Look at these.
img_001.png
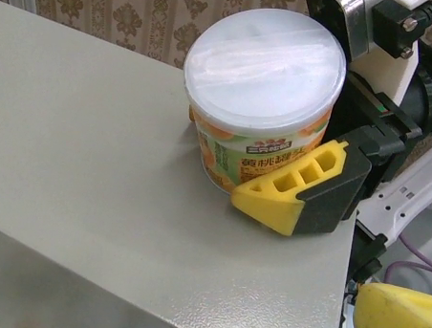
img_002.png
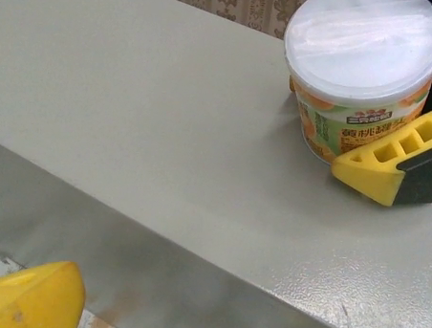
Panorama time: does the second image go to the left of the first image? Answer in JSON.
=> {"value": "yes"}
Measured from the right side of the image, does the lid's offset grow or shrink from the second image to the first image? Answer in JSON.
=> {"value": "grow"}
